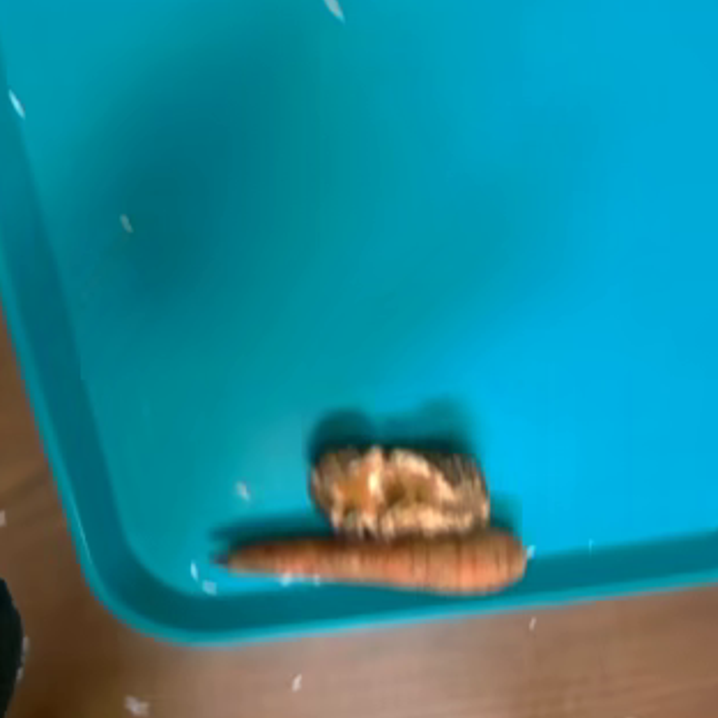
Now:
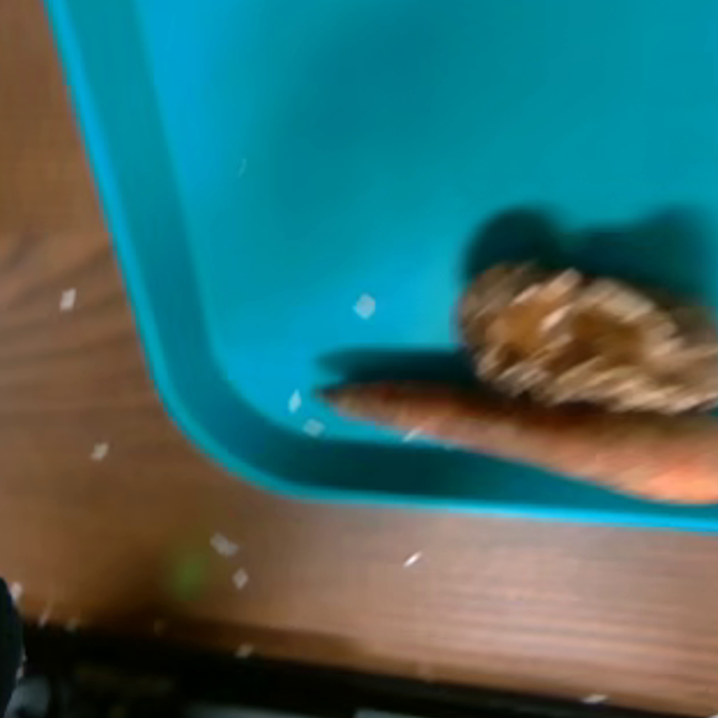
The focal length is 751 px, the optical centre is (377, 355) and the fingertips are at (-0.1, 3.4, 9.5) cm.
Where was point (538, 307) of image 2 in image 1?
[361, 473]
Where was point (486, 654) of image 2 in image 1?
out of view
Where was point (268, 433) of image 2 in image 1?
[174, 598]
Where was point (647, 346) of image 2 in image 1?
[434, 487]
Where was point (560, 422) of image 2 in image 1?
[388, 549]
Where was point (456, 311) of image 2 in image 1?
[308, 484]
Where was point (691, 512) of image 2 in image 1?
[489, 598]
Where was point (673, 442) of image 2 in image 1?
[462, 550]
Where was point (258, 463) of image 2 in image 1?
[168, 623]
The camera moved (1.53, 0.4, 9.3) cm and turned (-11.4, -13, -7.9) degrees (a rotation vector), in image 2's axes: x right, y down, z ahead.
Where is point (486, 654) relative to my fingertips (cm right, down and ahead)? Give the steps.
Match in image 1: out of view, so can't triangulate
Estimated depth: about 29.7 cm
Right of the camera = (x - centre x) * depth / focal length = (486 - 377) * 29.7 / 751 = 4.3 cm
Down from the camera = (y - centre y) * depth / focal length = (654 - 355) * 29.7 / 751 = 11.8 cm
From the fingertips = (right, down, depth) - fingertips = (4.3, 11.8, 29.7) - (-0.1, 3.4, 9.5) = (4.4, 8.4, 20.2) cm
Between the fingers? no
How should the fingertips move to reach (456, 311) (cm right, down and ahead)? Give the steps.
Match in image 1: (308, 484)
Lens distortion: small
Corrected for the turn = (308, 484) rotated by (11.4, 13, 7.9) degrees = (472, 335)
Disparity in y = 335 - 311 = 24 px
Pixels from centre = 335 - 355 = -20 px
Depth = (focal length * move down - pixels from centre * move ahead) / disparity = (751 * 0.4 - (-20) * 9.3) / 24 = (300.4 - (-186)) / 24 = 486.4 / 24 = 20.3 cm
Right of the camera = (x - centre x) * depth / focal length = (456 - 377) * 20.3 / 751 = 2.1 cm
Down from the camera = (y - centre y) * depth / focal length = (311 - 355) * 20.3 / 751 = -1.2 cm
From the fingertips = (right, down, depth) - fingertips = (2.1, -1.2, 20.3) - (-0.1, 3.4, 9.5) = (2.2, -4.6, 10.8) cm
Between the fingers? no
